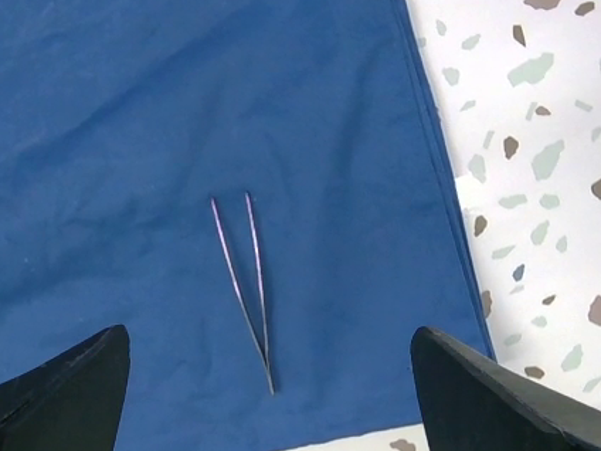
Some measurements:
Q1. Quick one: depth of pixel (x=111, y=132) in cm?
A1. 31.9 cm.

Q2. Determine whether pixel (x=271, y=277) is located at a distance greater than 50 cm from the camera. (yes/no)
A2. No.

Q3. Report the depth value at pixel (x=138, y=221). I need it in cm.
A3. 33.0 cm.

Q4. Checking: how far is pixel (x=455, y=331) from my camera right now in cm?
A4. 34.2 cm.

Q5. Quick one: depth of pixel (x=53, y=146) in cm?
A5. 32.0 cm.

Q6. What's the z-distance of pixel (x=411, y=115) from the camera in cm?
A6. 31.9 cm.

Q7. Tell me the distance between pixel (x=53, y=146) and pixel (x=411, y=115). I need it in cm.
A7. 20.5 cm.

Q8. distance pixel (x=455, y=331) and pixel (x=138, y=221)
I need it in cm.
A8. 20.4 cm.

